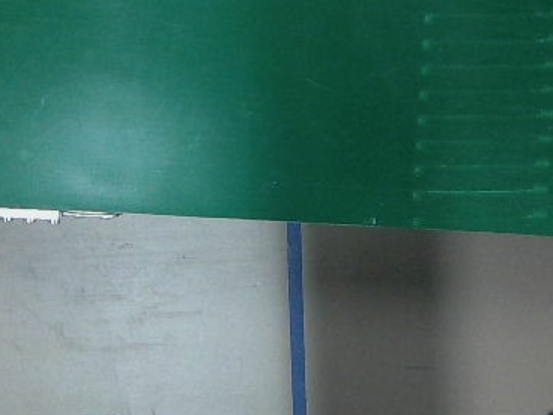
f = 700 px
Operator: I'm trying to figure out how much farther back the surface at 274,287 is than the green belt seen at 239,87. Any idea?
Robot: Approx. 9.2 centimetres
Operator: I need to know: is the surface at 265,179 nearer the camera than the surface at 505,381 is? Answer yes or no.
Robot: Yes
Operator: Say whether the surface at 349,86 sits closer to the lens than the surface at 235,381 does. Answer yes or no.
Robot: Yes
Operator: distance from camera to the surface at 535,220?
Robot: Approx. 42.4 centimetres
